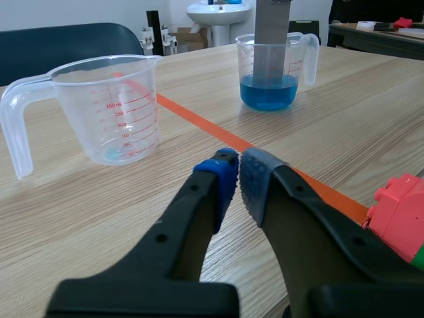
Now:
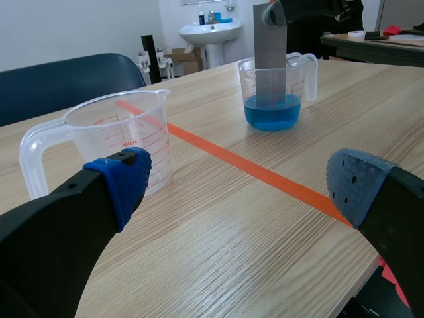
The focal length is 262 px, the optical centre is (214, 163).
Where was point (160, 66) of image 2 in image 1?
[164, 44]
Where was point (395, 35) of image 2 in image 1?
[405, 28]
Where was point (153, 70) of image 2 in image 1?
[156, 47]
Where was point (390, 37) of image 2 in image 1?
[400, 29]
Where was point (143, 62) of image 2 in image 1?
[147, 38]
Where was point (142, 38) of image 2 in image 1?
[147, 12]
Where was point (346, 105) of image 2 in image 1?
[345, 91]
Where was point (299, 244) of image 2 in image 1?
hidden
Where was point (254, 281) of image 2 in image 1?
[226, 249]
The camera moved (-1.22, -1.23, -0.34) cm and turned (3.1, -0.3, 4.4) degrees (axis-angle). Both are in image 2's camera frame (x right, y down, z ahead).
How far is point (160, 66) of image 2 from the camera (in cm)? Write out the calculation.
Match in image 1: (164, 44)
Lens distortion: small
With the camera's turn undone = (164, 44) rotated by (-3.1, 0.3, -4.4) degrees = (158, 65)
Parallax in x = 158 - 160 = -2 px, too small to triangulate
Depth ≈ 203.3 cm
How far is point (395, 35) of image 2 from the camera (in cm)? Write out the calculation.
Match in image 1: (405, 28)
Lens distortion: small
With the camera's turn undone = (405, 28) rotated by (-3.1, 0.3, -4.4) degrees = (392, 31)
Parallax in y = 31 - 35 = -4 px, too small to triangulate
Depth ≈ 89.3 cm
